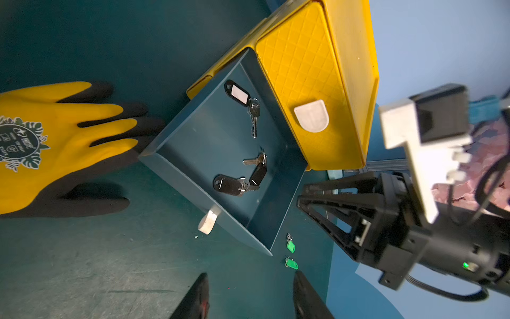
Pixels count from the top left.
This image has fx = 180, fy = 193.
Question: How big is the sideways gap from the hand to the blue drawer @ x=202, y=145, and which way?
Answer: left: 6 centimeters

Question: Along the line the hand is pointing, how far ahead of the fingertips does the blue drawer lie?
Answer: about 14 centimeters

Question: The blue drawer - up or down from the gripper axis in the wrist image?
Answer: up

